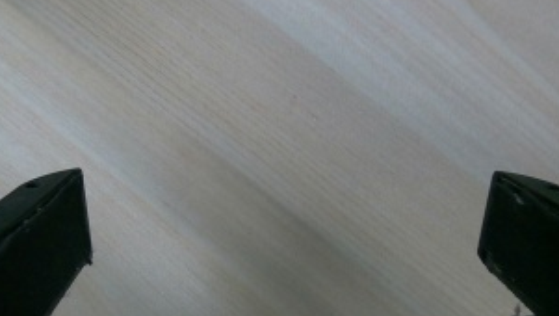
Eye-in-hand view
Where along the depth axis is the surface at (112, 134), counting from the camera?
5.7 in
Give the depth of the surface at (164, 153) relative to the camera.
5.7 in
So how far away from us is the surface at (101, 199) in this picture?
5.7 in
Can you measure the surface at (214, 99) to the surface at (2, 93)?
3.2 in
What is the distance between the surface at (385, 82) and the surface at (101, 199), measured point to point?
4.4 in
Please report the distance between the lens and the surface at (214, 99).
5.8 in
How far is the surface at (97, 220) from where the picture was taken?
5.7 in
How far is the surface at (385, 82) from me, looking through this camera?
5.9 in
